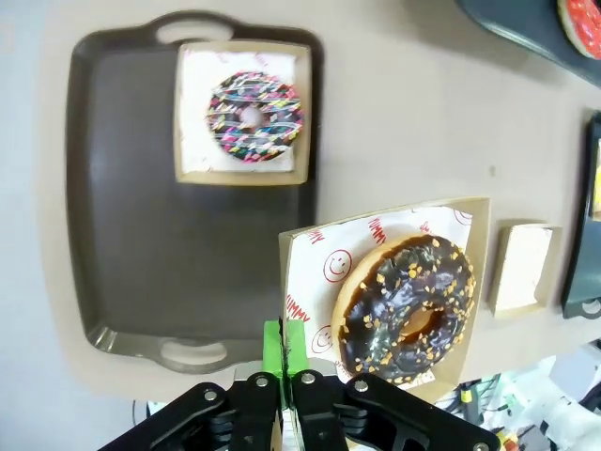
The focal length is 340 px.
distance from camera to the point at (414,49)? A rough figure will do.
Maybe 14 inches.

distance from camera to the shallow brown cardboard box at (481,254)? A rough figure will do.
Maybe 7 inches.

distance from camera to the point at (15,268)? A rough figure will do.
Maybe 14 inches.

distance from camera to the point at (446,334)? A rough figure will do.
Maybe 7 inches.

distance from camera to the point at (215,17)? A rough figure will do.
Maybe 12 inches.

